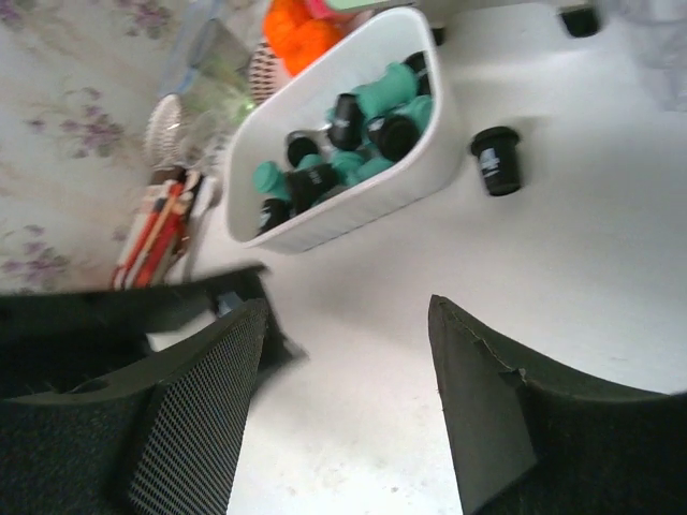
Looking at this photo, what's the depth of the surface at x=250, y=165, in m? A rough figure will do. ~0.47 meters
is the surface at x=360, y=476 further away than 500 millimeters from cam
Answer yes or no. no
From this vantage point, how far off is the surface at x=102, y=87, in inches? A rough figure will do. ~27 inches
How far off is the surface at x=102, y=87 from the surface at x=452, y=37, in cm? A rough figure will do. ~58 centimeters
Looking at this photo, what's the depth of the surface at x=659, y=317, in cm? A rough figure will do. ~23 centimeters
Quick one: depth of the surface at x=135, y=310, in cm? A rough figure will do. ~19 centimeters
